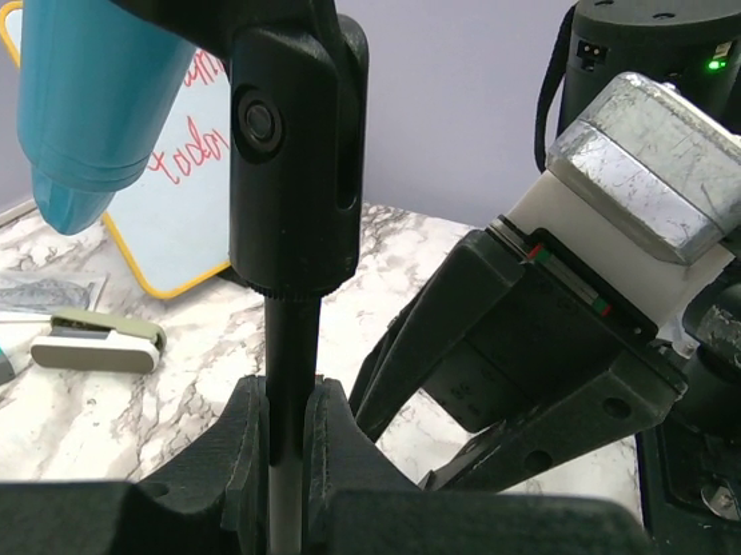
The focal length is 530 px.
- the stapler seen at (87, 340) grip opening: 5 cm
- the stapler seen at (87, 340) length estimate: 10 cm
